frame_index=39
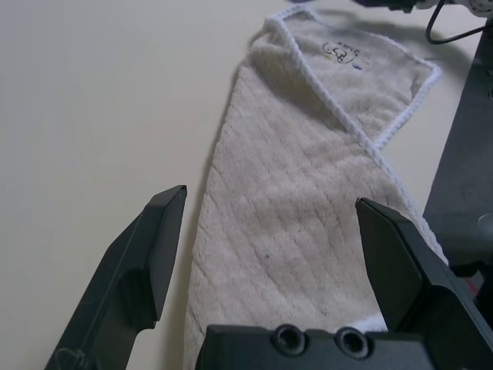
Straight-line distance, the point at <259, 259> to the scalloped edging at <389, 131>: 181 mm.
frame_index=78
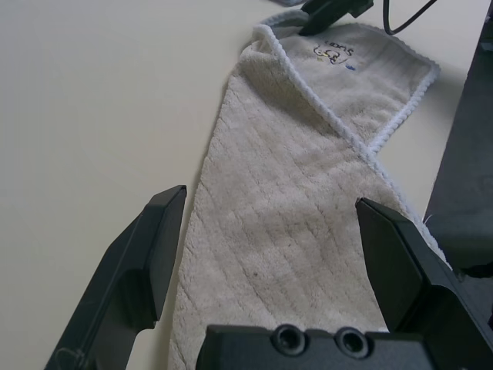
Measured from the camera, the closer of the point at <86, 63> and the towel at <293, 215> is the towel at <293, 215>.
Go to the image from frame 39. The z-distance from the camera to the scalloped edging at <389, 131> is 277 mm.
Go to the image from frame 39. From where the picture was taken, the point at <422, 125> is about 296 mm away.
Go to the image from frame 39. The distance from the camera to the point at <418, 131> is 290 mm.
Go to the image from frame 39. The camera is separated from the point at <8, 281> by 180 mm.
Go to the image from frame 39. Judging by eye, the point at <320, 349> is 57 mm from the camera.
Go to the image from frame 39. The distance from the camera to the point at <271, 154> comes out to 238 mm.
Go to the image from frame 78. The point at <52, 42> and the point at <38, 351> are 301 mm apart.
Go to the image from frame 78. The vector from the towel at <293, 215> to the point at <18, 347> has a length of 180 mm.
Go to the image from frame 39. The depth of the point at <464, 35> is 382 mm.
